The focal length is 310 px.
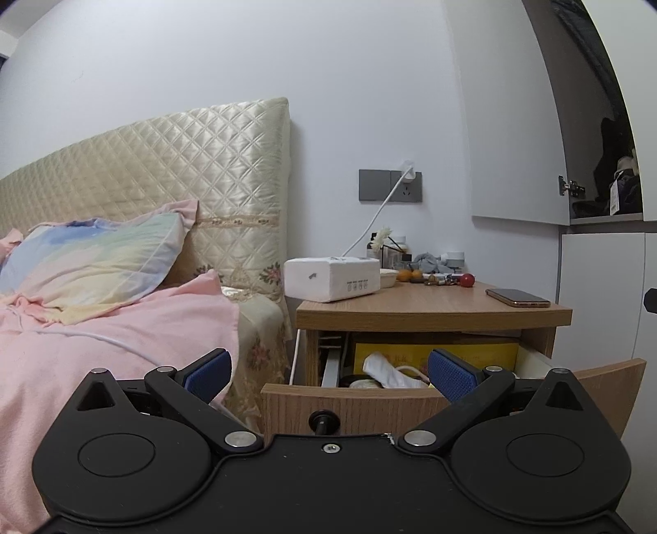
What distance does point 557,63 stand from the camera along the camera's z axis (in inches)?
26.48

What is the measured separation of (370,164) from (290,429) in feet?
2.39

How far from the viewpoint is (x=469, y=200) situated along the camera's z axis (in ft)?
2.59

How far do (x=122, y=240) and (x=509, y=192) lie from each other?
0.99m

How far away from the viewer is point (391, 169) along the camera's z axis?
0.79 meters

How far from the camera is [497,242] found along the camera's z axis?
0.79 m

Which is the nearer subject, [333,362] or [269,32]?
[333,362]

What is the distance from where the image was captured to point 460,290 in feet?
1.83

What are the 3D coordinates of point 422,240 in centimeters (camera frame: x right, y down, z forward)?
(23.9, -9.3, 80.7)

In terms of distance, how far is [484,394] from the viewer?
3.05 inches

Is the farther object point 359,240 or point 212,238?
point 359,240

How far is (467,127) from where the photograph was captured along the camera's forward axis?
0.75 meters

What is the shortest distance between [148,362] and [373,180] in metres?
0.70

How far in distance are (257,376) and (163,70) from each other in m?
1.05

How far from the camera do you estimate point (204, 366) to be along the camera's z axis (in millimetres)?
111

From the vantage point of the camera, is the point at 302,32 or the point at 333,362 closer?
the point at 333,362

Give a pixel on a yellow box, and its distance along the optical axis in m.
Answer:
(404, 355), 0.416 m

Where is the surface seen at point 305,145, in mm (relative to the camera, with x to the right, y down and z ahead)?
(-81, -360, 798)
